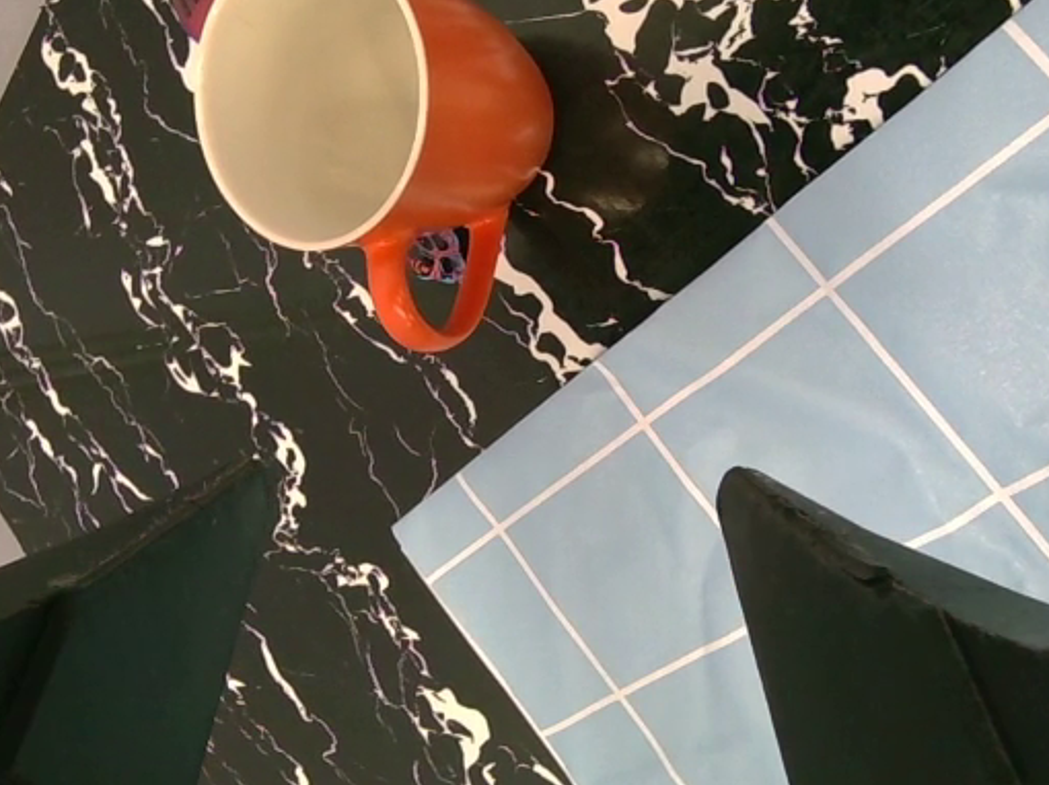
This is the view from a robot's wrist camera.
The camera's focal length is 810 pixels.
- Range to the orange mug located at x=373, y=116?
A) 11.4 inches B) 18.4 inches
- A
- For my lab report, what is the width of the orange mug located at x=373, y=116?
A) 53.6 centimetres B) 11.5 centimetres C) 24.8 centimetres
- B
